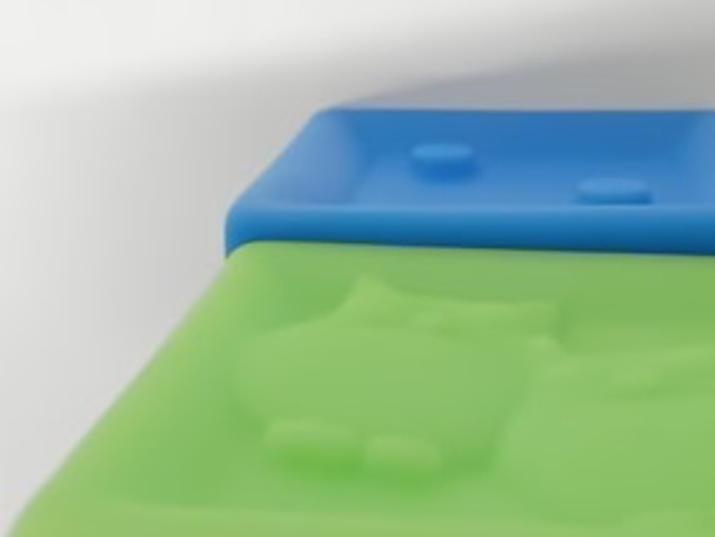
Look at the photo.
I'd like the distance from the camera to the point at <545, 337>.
3.7 inches

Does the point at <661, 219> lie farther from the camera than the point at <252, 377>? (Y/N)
Y

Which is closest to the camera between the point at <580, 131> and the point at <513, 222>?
The point at <513, 222>

